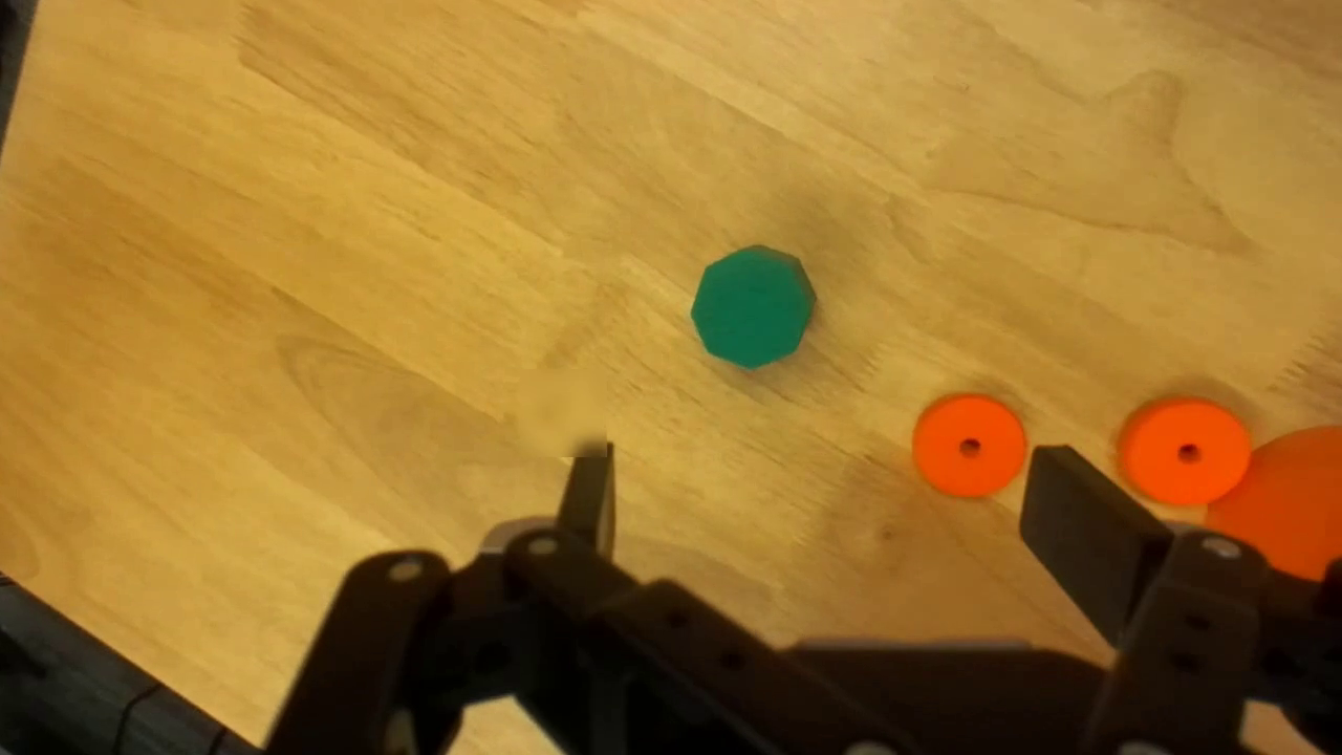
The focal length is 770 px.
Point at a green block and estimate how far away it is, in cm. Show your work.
Location: (752, 307)
Edges: (730, 361), (774, 250)
Apparent span = sqrt((774 - 730)^2 + (361 - 250)^2) = 119 px
Real span: about 3.8 cm
Distance = focal length * real span / apparent span = 770 * 3.8 / 119 = 24.6 cm
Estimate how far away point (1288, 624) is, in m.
0.110
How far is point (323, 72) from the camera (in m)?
0.305
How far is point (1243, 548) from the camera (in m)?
0.115
